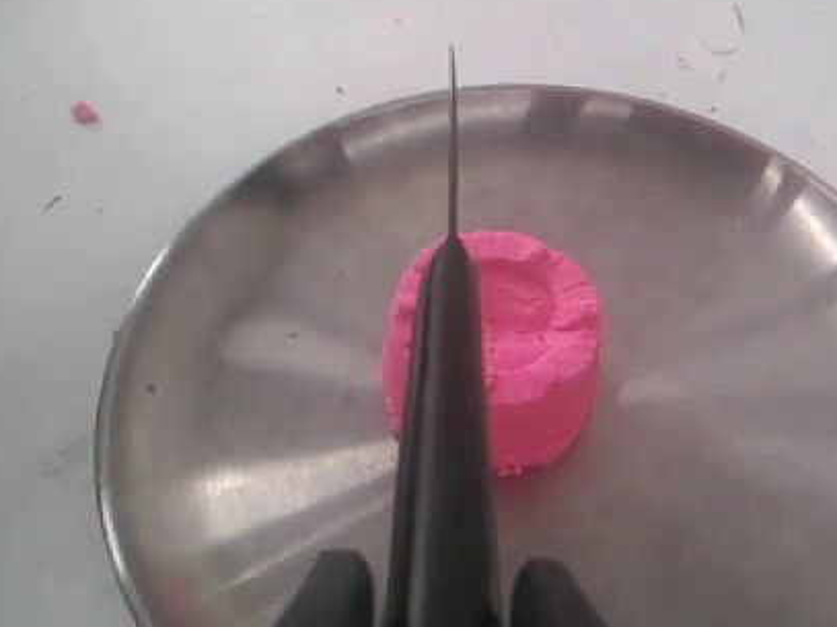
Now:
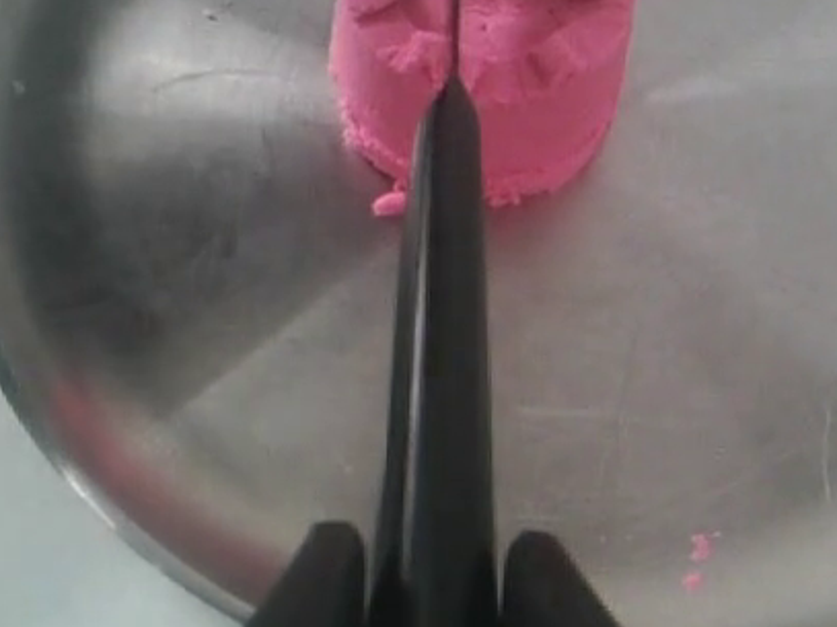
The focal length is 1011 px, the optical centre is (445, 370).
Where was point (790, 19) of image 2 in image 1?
[723, 339]
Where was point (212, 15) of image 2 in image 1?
[294, 334]
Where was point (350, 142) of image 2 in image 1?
[395, 429]
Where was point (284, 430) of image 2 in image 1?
out of view
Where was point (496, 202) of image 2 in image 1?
[503, 472]
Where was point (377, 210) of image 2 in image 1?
hidden
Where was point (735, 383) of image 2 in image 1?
[691, 616]
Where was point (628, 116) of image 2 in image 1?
[604, 409]
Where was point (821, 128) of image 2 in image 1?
[750, 420]
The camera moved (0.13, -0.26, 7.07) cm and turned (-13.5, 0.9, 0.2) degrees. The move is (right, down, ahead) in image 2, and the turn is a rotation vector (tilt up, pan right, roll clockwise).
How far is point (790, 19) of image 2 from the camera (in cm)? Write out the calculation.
Match in image 1: (723, 339)
Lens distortion: small
Corrected for the turn = (723, 339) rotated by (13.5, -0.9, -0.2) degrees = (715, 94)
Disparity in x = 715 - 790 = -75 px
Pixels from centre = 715 - 445 = 270 px
Depth = (focal length * move right - pixels from centre * move ahead) / disparity = (1011 * 0.13 - 270 * 7.07) / (-75) = (131.43 - 1908.9) / (-75) = -1777.47 / (-75) = 23.7 cm
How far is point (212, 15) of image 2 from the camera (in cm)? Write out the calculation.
Match in image 1: (294, 334)
Lens distortion: small
Corrected for the turn = (294, 334) rotated by (13.5, -0.9, -0.2) degrees = (271, 89)
Disparity in y = 89 - 15 = 74 px
Pixels from centre = 89 - 370 = -281 px
Depth = (focal length * move down - pixels from centre * move ahead) / disparity = (1011 * (-0.26) - (-281) * 7.07) / 74 = (-262.86 - (-1986.67)) / 74 = 1723.81 / 74 = 23.3 cm
